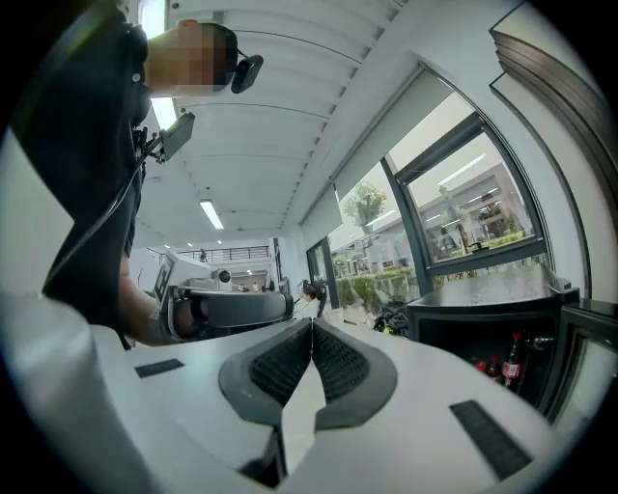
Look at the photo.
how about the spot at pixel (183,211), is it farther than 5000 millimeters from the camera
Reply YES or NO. NO.
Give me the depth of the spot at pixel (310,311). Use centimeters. 187.3 centimeters.
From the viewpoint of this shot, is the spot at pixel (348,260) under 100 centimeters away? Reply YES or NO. NO.
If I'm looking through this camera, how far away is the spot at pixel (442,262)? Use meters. 0.850 meters.
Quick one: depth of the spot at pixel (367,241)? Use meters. 1.663 meters.
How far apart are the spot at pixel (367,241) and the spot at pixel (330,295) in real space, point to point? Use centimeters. 123.6 centimeters.
